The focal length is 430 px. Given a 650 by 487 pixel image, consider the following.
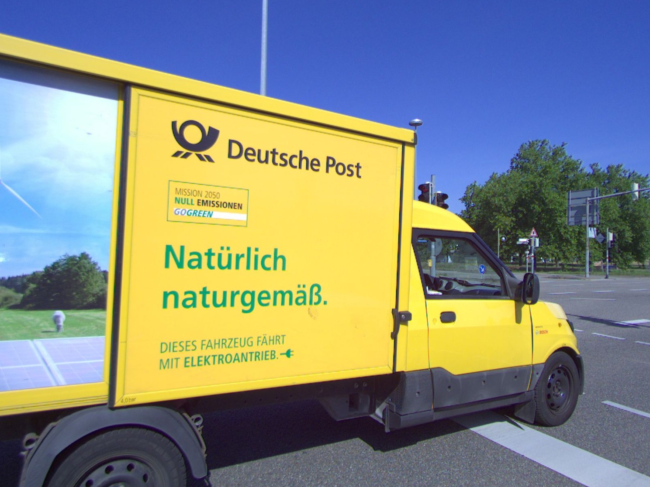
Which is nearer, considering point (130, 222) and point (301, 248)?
point (130, 222)

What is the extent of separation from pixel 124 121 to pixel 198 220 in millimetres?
543

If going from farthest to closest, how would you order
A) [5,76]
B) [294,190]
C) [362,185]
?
[362,185], [294,190], [5,76]

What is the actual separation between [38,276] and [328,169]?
150 cm

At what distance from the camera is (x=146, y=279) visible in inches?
77.6

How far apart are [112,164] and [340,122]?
122 centimetres

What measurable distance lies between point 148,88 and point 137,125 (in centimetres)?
18

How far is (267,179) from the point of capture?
230cm

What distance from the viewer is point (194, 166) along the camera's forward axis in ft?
6.91

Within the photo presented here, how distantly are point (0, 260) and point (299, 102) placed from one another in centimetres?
150

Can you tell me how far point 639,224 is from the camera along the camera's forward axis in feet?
193

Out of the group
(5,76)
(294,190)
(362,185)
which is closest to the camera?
(5,76)

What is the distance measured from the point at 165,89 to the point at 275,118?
0.57m

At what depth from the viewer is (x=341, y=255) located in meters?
2.52

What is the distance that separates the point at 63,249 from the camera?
182cm

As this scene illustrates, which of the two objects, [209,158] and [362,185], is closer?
[209,158]

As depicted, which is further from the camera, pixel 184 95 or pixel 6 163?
pixel 184 95

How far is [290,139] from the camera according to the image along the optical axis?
7.69ft

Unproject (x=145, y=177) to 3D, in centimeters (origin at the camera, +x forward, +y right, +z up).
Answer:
(199, -84, 29)

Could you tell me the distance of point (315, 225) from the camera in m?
2.43

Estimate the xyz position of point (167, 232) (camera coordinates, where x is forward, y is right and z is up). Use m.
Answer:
(2.02, -0.75, 0.05)

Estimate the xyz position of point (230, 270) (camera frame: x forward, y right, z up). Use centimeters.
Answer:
(219, -48, -13)

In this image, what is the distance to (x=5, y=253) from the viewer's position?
174 cm
